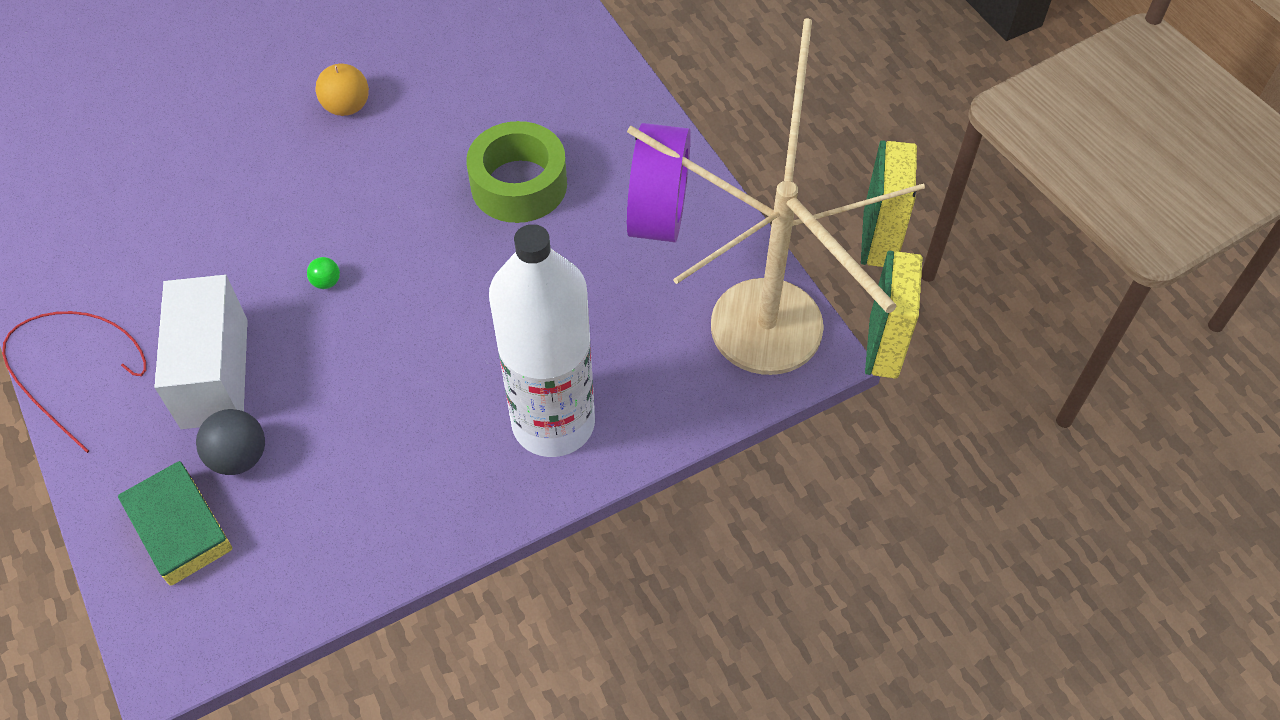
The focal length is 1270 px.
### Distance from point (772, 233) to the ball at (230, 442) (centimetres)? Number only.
57

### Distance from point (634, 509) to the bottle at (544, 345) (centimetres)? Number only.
108

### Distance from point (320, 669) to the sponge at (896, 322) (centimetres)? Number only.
128

